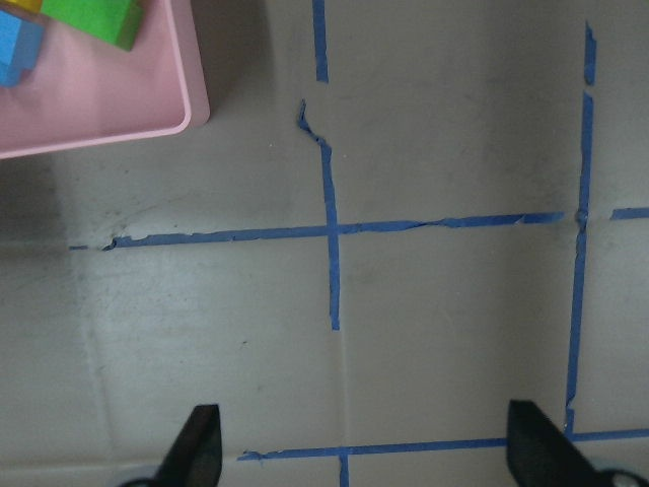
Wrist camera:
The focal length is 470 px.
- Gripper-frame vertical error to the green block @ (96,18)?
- 211 mm up
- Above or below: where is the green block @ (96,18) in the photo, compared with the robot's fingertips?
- above
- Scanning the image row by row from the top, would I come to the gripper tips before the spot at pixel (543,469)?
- yes
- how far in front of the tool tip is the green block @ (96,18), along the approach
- 237 mm
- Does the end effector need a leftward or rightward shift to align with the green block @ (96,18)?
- left
